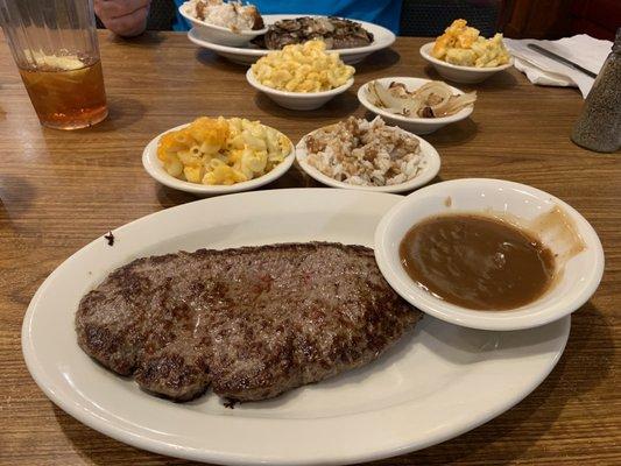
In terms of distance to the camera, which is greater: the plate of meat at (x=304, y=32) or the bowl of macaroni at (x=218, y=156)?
The plate of meat.
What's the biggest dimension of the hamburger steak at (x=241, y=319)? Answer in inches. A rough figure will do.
Approx. 9 inches.
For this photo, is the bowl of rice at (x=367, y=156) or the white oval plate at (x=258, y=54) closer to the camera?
The bowl of rice.
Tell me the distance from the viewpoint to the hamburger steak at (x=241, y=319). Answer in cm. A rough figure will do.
Approx. 42 centimetres.
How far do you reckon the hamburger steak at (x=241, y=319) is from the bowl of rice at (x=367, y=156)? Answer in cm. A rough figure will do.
Approx. 23 centimetres.
